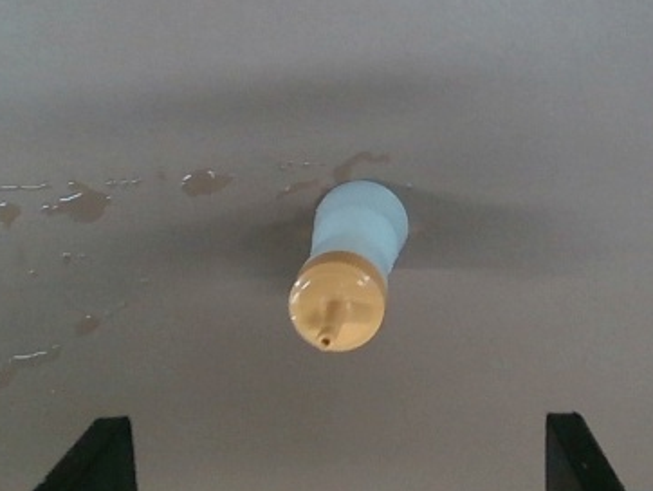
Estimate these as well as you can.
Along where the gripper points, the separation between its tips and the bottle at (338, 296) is 0.215m.
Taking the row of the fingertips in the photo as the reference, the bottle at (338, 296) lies above it.
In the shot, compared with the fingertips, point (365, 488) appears lower.
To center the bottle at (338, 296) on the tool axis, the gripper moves 0.015m to the left and 0.035m down.
